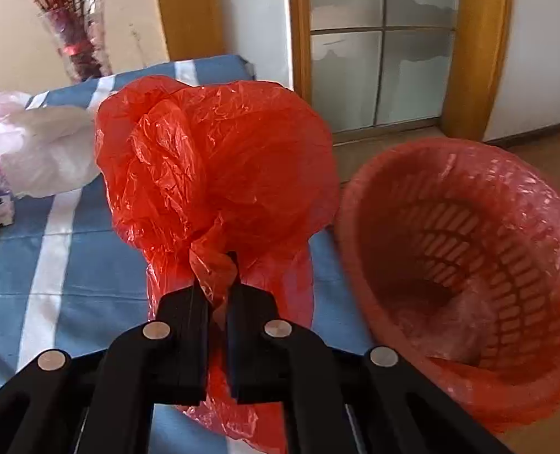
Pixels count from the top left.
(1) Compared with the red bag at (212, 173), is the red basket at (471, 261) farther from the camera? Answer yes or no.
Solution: Yes
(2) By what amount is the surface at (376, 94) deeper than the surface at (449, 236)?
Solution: 1041 mm
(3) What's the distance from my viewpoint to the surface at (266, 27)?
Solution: 829 mm
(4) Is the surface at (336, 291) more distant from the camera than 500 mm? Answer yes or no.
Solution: No
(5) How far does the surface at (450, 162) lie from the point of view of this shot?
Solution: 339 mm
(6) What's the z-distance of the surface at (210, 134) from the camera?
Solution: 109 mm
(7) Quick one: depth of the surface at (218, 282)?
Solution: 99 mm
